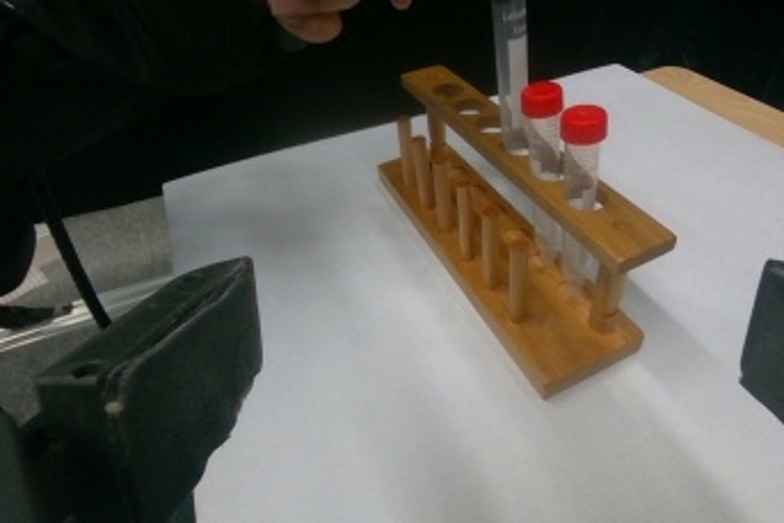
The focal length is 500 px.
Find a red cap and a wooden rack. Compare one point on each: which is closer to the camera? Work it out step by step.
Red cap: at (584, 117), depth ≈ 22.0 cm
Wooden rack: at (565, 334), depth ≈ 27.7 cm
Depths: 22.0 < 27.7
Answer: red cap
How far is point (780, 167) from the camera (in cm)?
41.2
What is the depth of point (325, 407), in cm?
26.7
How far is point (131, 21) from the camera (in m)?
0.247
